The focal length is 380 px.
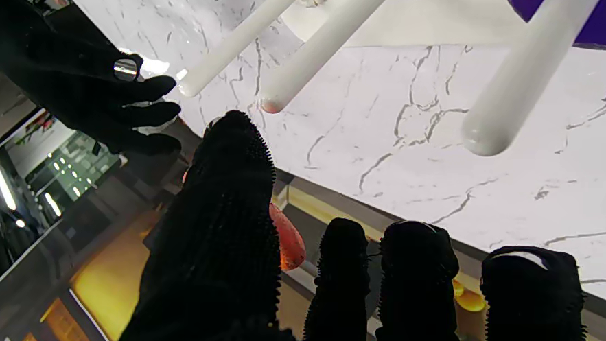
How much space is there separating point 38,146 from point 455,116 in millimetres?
6092

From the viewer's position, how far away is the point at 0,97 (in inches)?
72.38

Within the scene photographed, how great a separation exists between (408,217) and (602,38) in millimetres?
354

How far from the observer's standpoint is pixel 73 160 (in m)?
4.934

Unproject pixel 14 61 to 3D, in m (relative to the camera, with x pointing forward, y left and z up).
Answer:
(0.272, 0.199, 0.075)

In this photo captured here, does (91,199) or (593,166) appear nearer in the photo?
(593,166)

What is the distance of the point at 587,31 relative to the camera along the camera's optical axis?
0.328 feet

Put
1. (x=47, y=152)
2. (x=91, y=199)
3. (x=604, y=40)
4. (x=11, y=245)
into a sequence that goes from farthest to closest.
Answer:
(x=47, y=152), (x=11, y=245), (x=91, y=199), (x=604, y=40)

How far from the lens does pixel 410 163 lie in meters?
0.342

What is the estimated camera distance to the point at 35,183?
191.64 inches

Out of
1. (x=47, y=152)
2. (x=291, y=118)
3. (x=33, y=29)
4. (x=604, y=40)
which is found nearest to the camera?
(x=604, y=40)

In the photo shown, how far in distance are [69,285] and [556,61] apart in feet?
4.089

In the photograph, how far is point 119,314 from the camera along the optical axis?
92.0cm

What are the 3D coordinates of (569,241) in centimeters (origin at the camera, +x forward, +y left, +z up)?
(26.5, -19.9, -5.3)

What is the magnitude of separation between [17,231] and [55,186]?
660 millimetres

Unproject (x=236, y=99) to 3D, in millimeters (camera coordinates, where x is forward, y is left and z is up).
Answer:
(532, 91, 97)

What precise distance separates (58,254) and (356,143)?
1.145m

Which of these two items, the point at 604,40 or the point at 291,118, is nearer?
the point at 604,40

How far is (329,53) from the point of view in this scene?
0.131m

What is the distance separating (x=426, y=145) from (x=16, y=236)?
5551mm

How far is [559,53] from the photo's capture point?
74mm

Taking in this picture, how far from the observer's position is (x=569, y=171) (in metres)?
0.218

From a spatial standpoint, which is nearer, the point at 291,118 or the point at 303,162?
the point at 291,118
